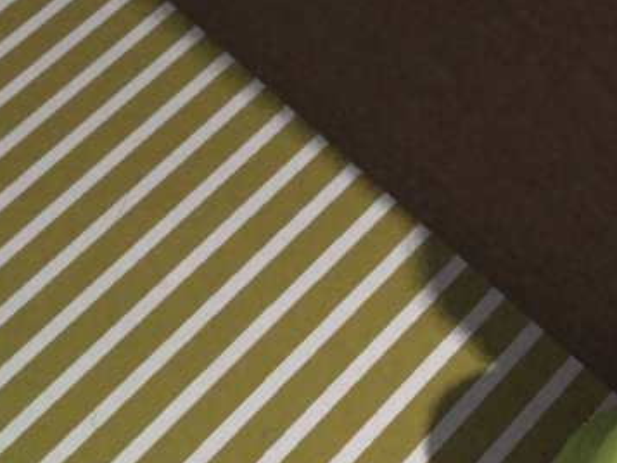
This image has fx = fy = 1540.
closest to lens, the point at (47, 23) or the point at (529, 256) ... The point at (529, 256)
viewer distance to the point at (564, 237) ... 50cm
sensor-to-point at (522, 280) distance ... 54cm
